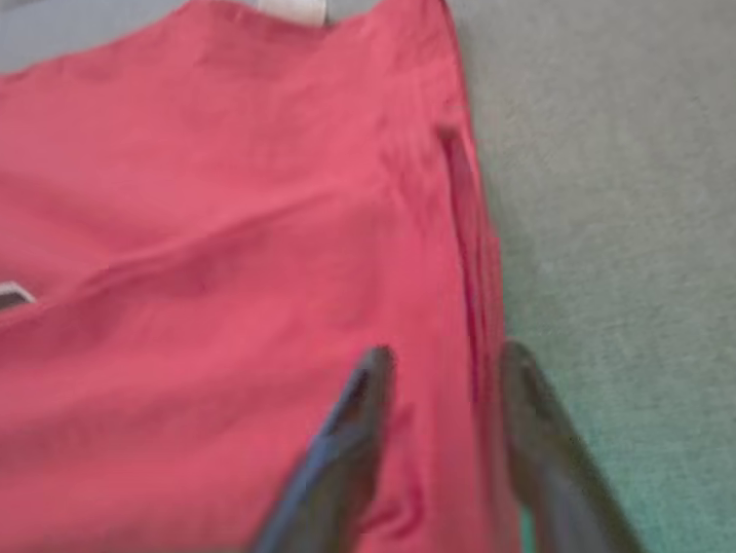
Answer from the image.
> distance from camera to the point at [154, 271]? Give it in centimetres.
Roughly 15.3 centimetres from the viewpoint.
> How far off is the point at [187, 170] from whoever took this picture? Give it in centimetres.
Depth: 18.6 centimetres.
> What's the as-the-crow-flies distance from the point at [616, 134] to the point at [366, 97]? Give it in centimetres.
It's about 8.7 centimetres.
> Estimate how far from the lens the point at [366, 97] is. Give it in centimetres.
It's 18.9 centimetres away.
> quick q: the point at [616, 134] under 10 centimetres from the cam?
no
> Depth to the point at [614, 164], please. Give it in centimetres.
Somewhere near 15.4 centimetres.
